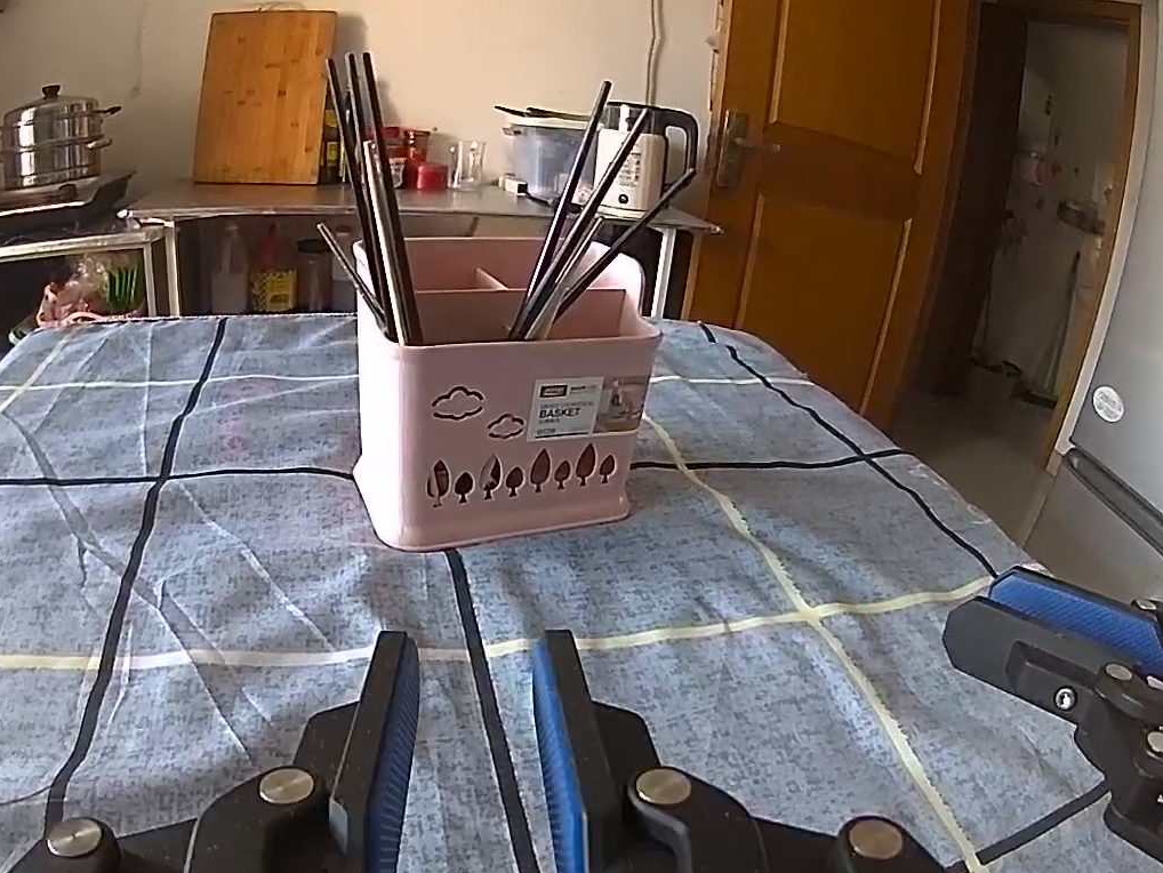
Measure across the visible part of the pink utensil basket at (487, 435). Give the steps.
True span: about 17.2 cm
Opposite edges: (504, 536), (511, 239)
Span in the image = sqrt((511 - 504)^2 + (536 - 239)^2) = 297 px
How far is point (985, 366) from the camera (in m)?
2.86
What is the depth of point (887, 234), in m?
1.56
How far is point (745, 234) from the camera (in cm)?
150.1
